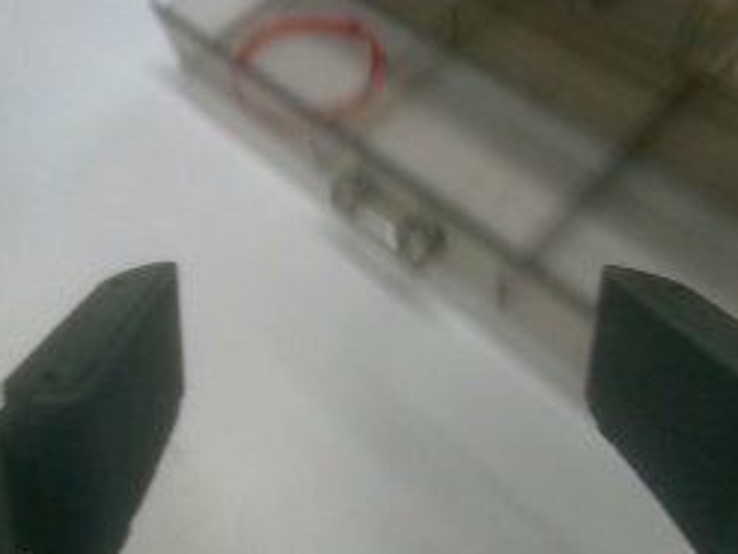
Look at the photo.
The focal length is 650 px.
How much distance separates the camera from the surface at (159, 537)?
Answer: 6.4 in
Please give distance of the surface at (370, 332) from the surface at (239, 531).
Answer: 2.4 in
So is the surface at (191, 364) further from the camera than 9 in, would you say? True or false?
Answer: False
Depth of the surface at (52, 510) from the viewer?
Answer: 2.5 in
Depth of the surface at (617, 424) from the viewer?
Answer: 3.7 in
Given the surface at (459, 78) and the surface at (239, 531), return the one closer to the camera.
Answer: The surface at (239, 531)
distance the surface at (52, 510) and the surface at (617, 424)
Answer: 2.9 in
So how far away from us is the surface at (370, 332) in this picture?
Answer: 7.2 in
